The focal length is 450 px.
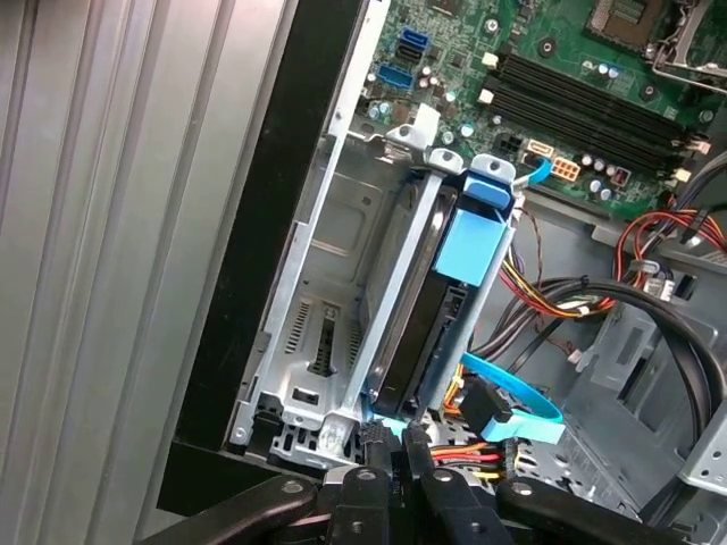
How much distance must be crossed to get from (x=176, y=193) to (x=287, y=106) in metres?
0.21

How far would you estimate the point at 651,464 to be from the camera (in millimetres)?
260

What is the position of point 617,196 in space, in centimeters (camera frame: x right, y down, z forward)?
(17.8, -5.7, 31.2)

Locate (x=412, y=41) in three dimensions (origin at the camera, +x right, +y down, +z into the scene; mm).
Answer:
(31, -149, 281)

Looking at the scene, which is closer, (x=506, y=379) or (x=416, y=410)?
(x=416, y=410)

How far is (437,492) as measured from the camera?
9.8 cm

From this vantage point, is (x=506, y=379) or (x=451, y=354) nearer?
(x=451, y=354)

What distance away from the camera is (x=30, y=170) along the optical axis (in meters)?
0.32

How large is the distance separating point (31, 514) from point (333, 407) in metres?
0.37

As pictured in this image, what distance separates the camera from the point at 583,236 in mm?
331

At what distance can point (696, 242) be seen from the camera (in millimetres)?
290

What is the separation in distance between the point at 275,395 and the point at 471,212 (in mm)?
110

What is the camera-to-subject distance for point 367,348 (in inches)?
7.45

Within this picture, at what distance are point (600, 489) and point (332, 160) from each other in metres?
0.23

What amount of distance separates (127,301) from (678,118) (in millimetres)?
416

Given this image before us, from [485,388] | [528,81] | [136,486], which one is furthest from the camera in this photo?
[136,486]

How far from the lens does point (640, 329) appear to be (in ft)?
0.96

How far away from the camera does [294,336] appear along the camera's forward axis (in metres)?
0.26

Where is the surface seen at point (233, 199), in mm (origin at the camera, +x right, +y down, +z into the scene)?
(-94, -57, 325)

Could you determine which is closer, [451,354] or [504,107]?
[451,354]

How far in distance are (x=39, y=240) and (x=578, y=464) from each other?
1.313ft

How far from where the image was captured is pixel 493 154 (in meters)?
0.30

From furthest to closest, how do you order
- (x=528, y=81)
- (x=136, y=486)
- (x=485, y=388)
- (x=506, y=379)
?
1. (x=136, y=486)
2. (x=528, y=81)
3. (x=506, y=379)
4. (x=485, y=388)
